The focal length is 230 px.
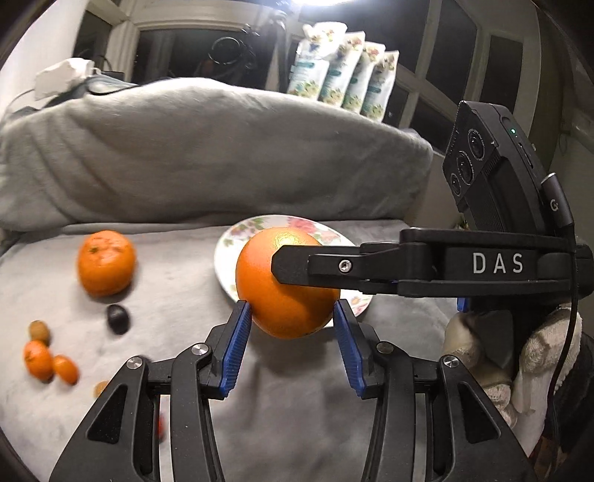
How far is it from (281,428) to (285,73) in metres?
0.462

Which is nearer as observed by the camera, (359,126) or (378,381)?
(378,381)

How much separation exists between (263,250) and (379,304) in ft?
0.636

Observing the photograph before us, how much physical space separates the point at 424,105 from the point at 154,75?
160.5 cm

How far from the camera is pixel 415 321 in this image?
24.5 cm

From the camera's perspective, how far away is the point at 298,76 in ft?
1.317

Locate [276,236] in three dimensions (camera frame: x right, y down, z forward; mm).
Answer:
(-9, -6, 135)

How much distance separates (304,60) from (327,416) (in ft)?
1.945

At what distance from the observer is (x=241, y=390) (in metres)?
0.153

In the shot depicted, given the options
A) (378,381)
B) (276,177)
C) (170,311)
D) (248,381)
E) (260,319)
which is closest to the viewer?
(378,381)

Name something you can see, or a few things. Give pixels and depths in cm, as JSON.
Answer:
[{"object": "large orange", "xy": [286, 289], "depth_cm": 11.6}, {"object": "white flowered plate", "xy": [238, 237], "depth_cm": 26.8}, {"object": "mandarin", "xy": [106, 261], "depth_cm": 16.1}, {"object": "dark fruit", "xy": [118, 319], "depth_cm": 15.4}, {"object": "big grey pillow", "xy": [186, 148], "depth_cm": 23.2}]

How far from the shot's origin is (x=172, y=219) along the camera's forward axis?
0.293 meters

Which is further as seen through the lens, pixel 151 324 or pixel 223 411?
pixel 151 324

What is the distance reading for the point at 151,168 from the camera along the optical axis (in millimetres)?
229

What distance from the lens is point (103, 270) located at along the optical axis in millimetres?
158

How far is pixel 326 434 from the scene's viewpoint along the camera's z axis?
0.131 meters

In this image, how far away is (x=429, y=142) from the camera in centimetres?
138.5

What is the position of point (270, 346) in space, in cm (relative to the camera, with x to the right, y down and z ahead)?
(-2.0, 9.0, 19.3)
